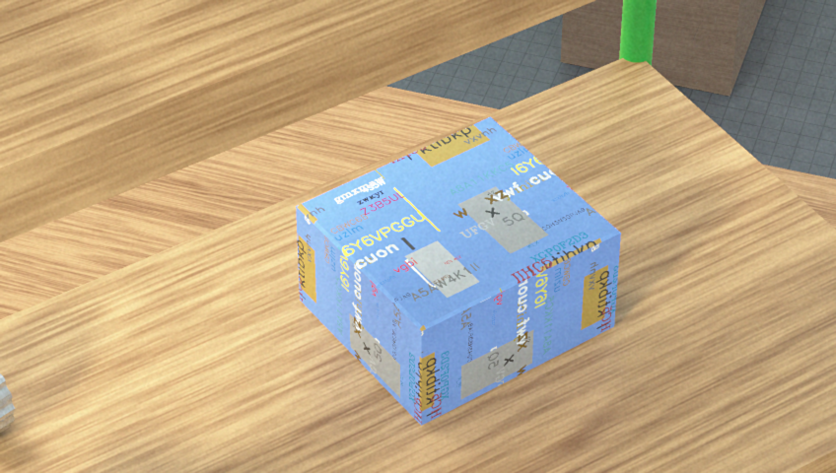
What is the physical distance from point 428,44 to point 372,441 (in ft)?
0.669

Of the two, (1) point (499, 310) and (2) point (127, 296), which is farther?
(2) point (127, 296)

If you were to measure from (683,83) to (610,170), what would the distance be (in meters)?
1.850

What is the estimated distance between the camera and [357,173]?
0.777 m

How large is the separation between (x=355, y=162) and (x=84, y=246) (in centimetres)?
12.0

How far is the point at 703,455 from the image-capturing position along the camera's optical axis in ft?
2.280

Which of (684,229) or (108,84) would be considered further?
(684,229)

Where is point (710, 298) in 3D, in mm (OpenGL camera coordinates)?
(81, -17, -739)

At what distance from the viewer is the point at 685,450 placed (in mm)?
696

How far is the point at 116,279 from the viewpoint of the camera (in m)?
0.744

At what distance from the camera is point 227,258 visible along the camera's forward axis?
0.750 m

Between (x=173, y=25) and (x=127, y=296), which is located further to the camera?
(x=127, y=296)

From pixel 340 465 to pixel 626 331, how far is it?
9.2cm

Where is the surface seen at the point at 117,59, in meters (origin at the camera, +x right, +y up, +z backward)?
(-0.056, 0.033, -0.495)

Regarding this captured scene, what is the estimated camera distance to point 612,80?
0.809 meters

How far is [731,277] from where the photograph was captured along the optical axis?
29.32 inches

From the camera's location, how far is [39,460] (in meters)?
0.693
